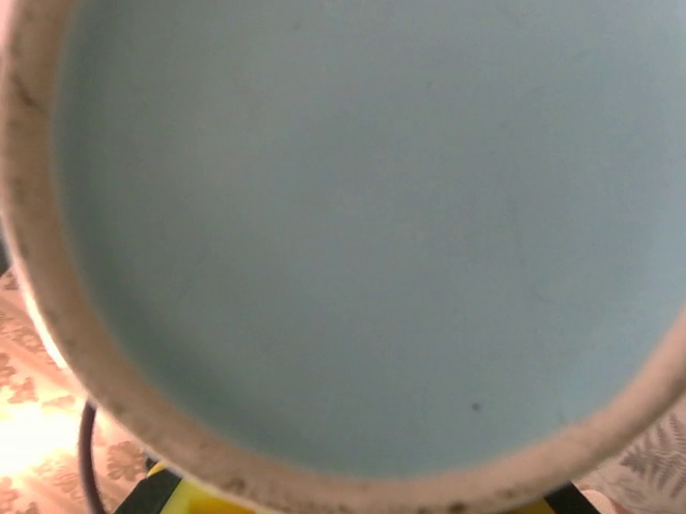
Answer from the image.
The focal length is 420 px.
The surface at (485, 460) is how far from the surface at (445, 434), in inches? Format: JSON
Answer: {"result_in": 0.3}
Give an estimate of the distance between the surface at (113, 443) and the surface at (409, 452). Answer in inches. Format: JSON
Answer: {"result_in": 32.0}
Depth estimate for the surface at (445, 434), please. Answer in inches. Format: JSON
Answer: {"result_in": 2.3}
I'm trying to figure out if the surface at (113, 443) or the surface at (409, 452) is closer to the camera. Which? Format: JSON
Answer: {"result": "surface at (409, 452)"}
Depth estimate for the surface at (443, 416), please. Answer in inches. Format: JSON
Answer: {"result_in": 2.4}
Tell me the distance from the camera to the surface at (420, 468). Answer in inches. Format: JSON
Answer: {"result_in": 2.3}
